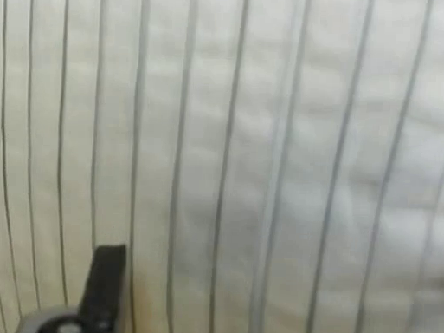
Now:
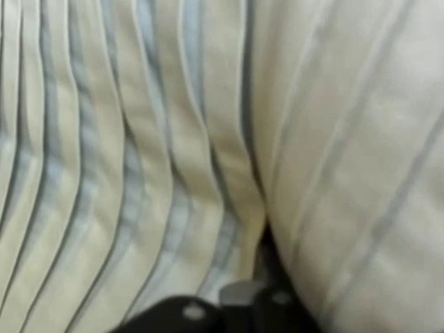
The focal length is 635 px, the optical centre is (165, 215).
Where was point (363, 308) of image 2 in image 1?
moved
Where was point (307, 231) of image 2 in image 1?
moved
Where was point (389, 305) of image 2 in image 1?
moved
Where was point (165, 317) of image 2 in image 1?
on the gripper
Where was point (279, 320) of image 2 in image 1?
on the gripper
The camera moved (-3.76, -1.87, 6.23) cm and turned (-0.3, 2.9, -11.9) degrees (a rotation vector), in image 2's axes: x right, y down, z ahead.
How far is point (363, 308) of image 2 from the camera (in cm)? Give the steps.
In image 1: it moved, so can't triangulate
Depth by eye: about 11.8 cm
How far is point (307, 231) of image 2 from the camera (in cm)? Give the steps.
In image 1: it moved, so can't triangulate
Depth by eye: about 12.7 cm
